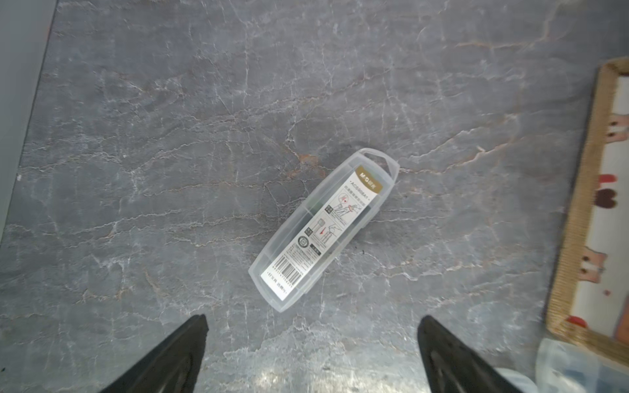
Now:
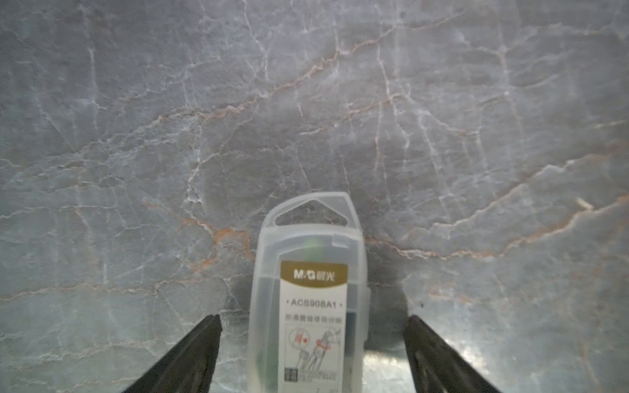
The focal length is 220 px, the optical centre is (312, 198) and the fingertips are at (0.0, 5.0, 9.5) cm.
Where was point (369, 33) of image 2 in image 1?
[378, 71]
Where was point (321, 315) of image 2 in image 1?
[358, 197]
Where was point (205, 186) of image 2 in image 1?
[297, 133]
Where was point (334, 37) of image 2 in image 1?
[363, 71]
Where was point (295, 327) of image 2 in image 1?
[345, 193]
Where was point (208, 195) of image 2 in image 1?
[298, 137]
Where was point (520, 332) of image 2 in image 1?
[457, 212]
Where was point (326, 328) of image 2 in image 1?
[356, 203]
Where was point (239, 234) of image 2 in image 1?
[312, 157]
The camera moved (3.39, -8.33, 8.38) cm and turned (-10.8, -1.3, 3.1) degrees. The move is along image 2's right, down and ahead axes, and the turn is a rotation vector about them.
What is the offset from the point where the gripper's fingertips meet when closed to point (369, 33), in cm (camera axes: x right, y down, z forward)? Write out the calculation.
In image 1: (378, 71)
Lens distortion: small, but non-square pixels can throw off triangulation
Depth ≈ 8.9 cm
Right of the camera ≈ 2.3 cm
Down from the camera ≈ -6.2 cm
From the fingertips = (right, down, depth) - fingertips = (2.3, -6.2, 8.9) - (0.0, 5.0, 9.5) = (2.3, -11.2, -0.6) cm
If I closed now, would that point be between the fingertips? no
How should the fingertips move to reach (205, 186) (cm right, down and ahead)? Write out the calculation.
In image 1: (297, 133)
Lens distortion: small, but non-square pixels can throw off triangulation
Depth ≈ 9.8 cm
Right of the camera = (x - centre x) * depth / focal length = (205 - 312) * 9.8 / 220 = -4.8 cm
Down from the camera = (y - centre y) * depth / focal length = (186 - 198) * 9.8 / 220 = -0.5 cm
From the fingertips = (right, down, depth) - fingertips = (-4.8, -0.5, 9.8) - (0.0, 5.0, 9.5) = (-4.8, -5.5, 0.3) cm
If I closed now, would that point be between the fingertips? no
